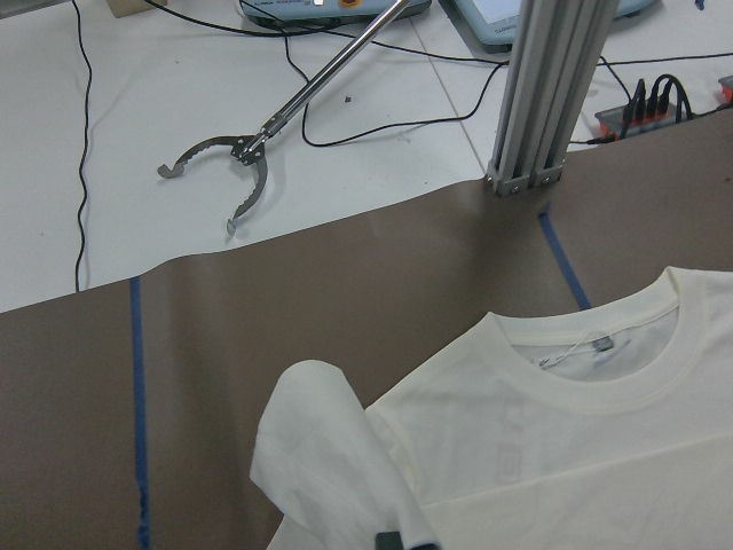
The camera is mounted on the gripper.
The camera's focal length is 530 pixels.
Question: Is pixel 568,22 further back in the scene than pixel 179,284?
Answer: No.

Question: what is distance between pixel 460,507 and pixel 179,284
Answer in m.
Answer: About 0.325 m.

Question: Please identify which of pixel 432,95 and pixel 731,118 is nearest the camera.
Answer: Pixel 731,118.

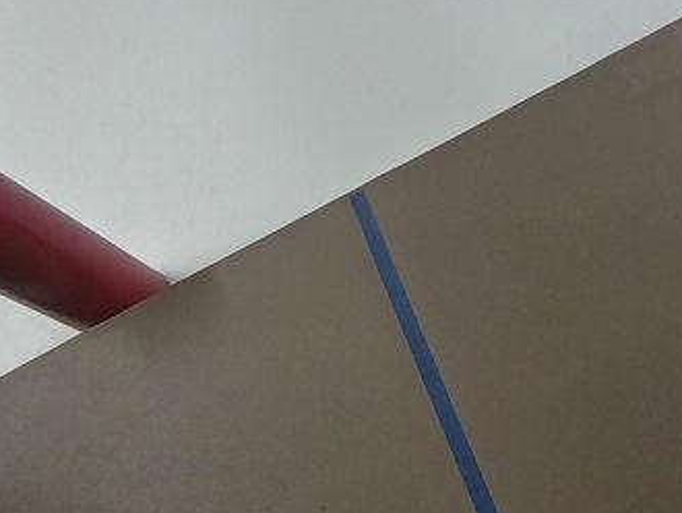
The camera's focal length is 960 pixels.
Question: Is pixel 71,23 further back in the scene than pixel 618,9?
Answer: Yes.

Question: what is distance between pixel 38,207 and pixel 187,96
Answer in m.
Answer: About 0.225 m.

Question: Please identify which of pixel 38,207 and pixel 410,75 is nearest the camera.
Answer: Pixel 38,207.

